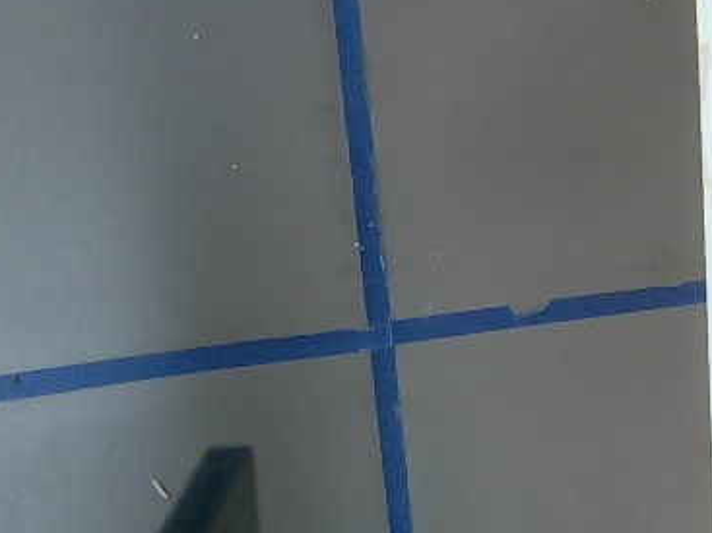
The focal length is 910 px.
Along the camera's viewing axis, the surface at (55, 24) is 33.6 centimetres out.
The surface at (681, 136) appears at a camera distance of 35.3 centimetres.
The surface at (668, 376) sits 36.9 centimetres from the camera.
The straight-line distance between the surface at (681, 136) and the surface at (443, 10) is 10.8 centimetres.
Looking through the camera, the surface at (257, 92) is about 34.3 centimetres away.
In this image, the depth of the surface at (443, 10) is roughly 34.1 centimetres.
